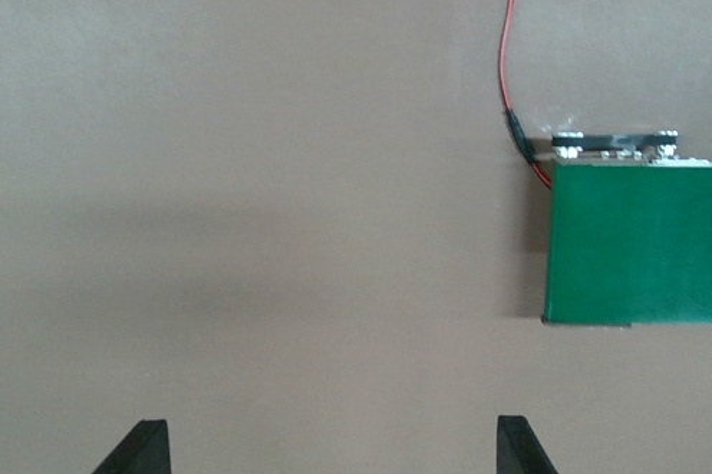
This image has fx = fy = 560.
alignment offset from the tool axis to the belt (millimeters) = 278 right / 12 up
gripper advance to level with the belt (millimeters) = 340
